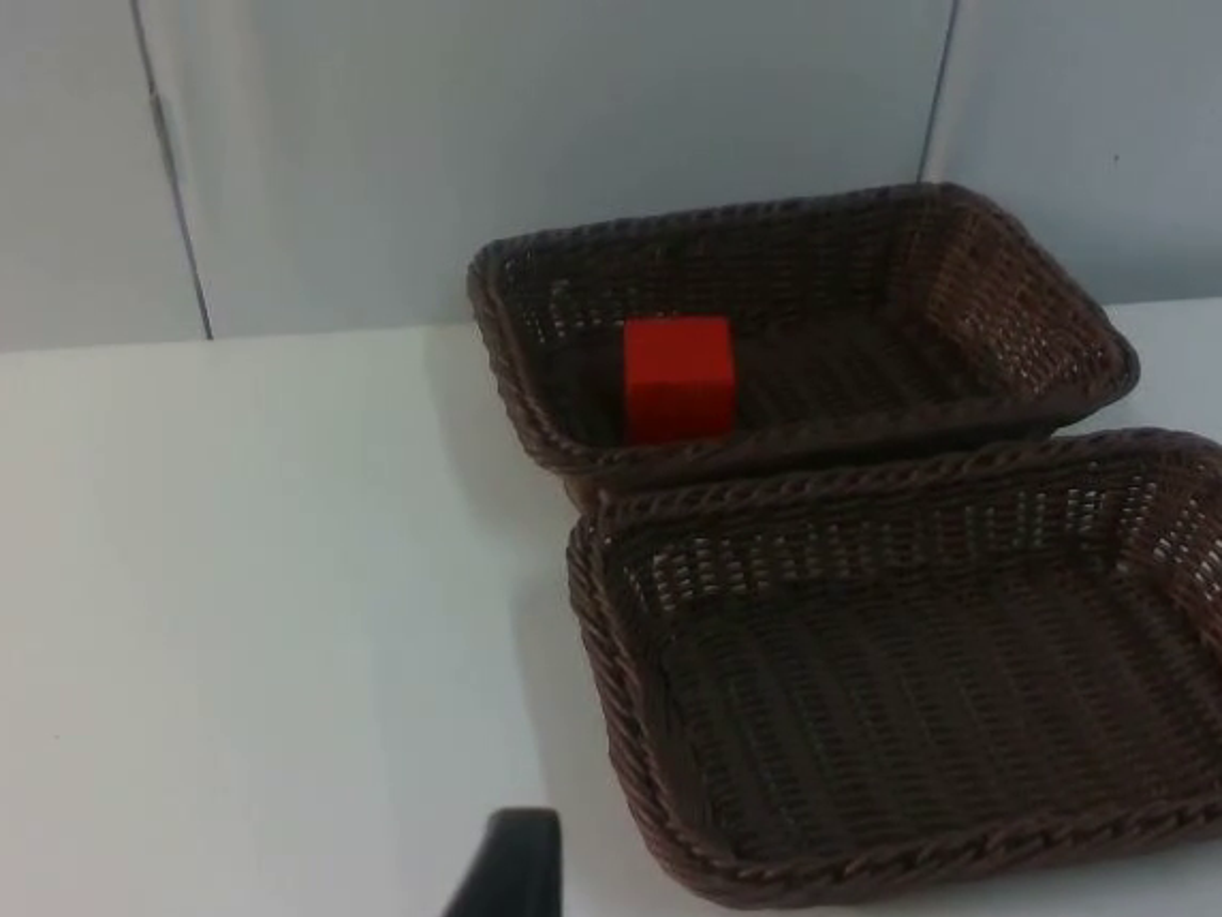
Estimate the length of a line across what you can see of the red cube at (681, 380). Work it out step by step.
Actual span ≈ 5.0 cm
Edges: (624, 380), (733, 380)
Span in the image = 733 − 624 = 109 px
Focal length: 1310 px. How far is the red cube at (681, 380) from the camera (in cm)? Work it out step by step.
Depth = focal length × actual span / span in the image = 1310 × 5.0 / 109 = 60.1 cm
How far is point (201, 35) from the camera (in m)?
0.62
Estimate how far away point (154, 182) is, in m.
0.67
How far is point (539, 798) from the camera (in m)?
0.52
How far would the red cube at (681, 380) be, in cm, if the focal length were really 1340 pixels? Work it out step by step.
Depth = focal length × actual span / span in the image = 1340 × 5.0 / 109 = 61.5 cm
